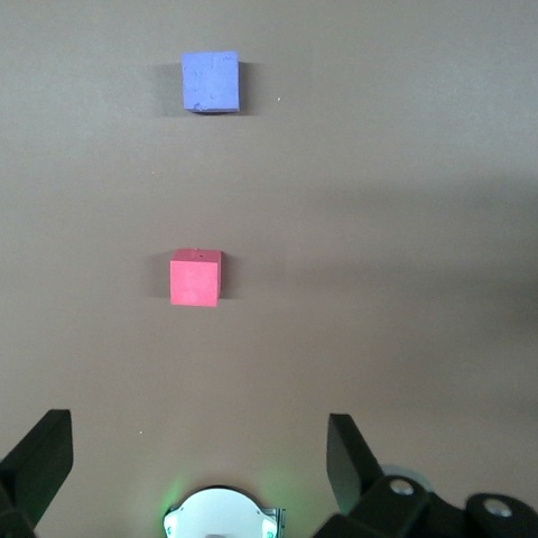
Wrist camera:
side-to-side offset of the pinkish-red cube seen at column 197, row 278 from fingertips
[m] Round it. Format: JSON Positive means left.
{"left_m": 0.03}
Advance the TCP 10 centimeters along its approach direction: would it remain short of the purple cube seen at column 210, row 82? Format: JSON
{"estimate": true}
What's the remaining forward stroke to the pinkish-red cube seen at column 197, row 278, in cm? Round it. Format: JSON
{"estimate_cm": 39}
